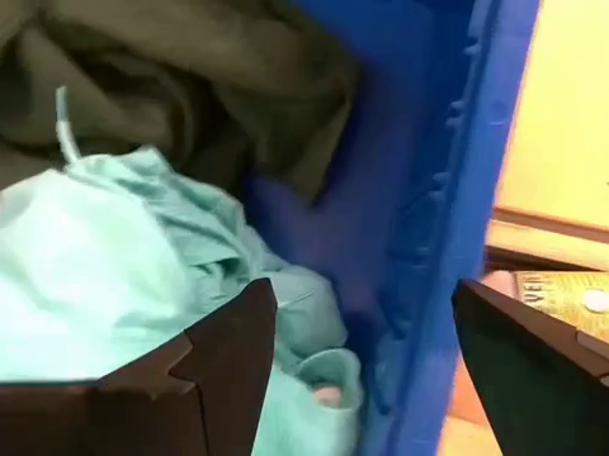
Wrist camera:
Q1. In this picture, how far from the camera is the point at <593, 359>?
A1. ~6.1 centimetres

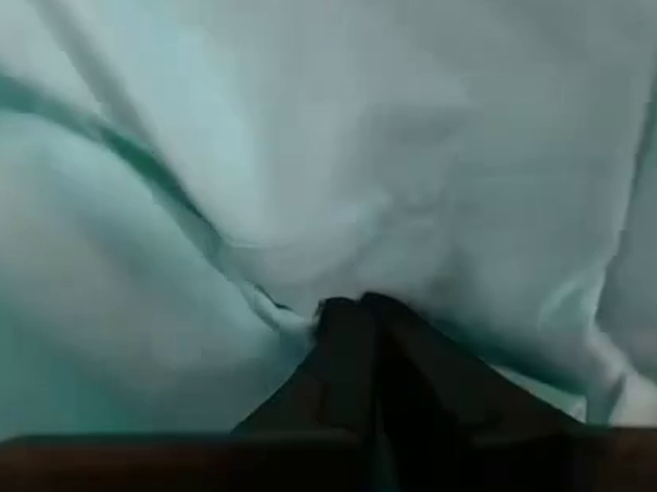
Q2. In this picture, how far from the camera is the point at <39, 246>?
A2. ~10.3 centimetres

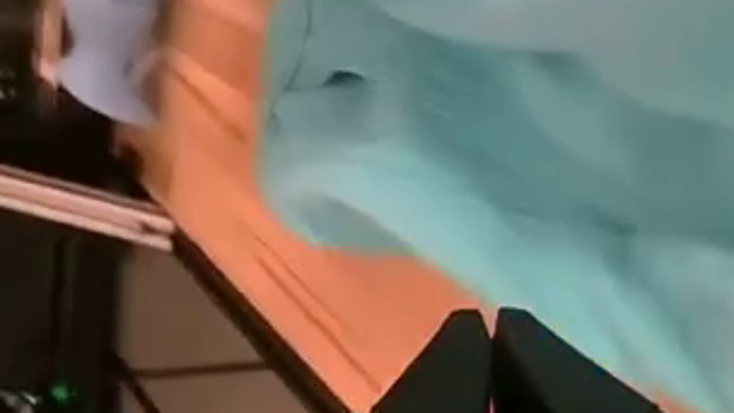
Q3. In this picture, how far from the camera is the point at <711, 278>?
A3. ~19.9 centimetres

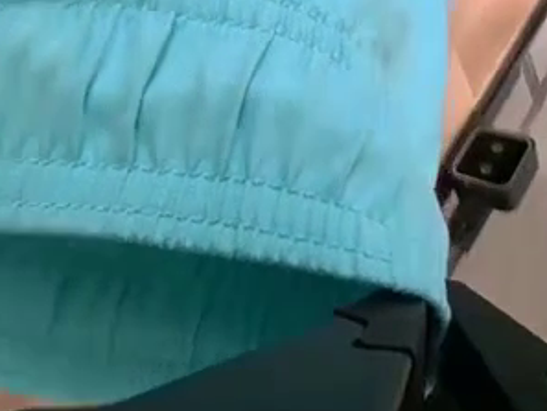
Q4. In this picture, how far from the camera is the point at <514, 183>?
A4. ~37.0 centimetres

